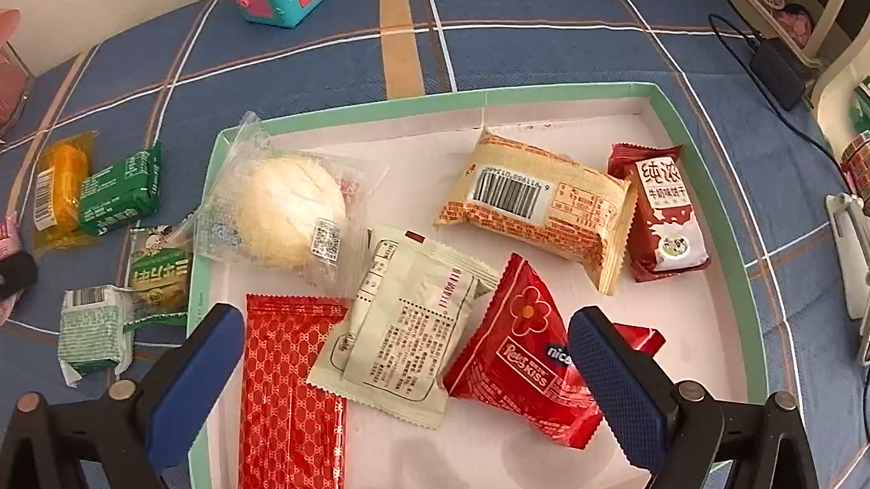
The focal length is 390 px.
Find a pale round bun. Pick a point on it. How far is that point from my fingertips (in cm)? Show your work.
Where the fingertips would meet: at (406, 300), depth ≈ 12.9 cm
Pale round bun: at (281, 199), depth ≈ 17.9 cm
Ahead = object depth − fingertip depth = 17.9 − 12.9 = 5.0 cm
Right of the fingertips ≈ -5.9 cm
Down from the fingertips ≈ -3.3 cm
Distance = √(ahead² + right² + down²) = √(5.0² + (-5.9)² + (-3.3)²) = 8.4 cm
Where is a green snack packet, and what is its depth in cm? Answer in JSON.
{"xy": [118, 193], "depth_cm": 22.3}
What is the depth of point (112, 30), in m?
0.412
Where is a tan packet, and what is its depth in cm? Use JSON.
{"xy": [528, 193], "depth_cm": 17.6}
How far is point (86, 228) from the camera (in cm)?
22.1
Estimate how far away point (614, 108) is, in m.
0.234
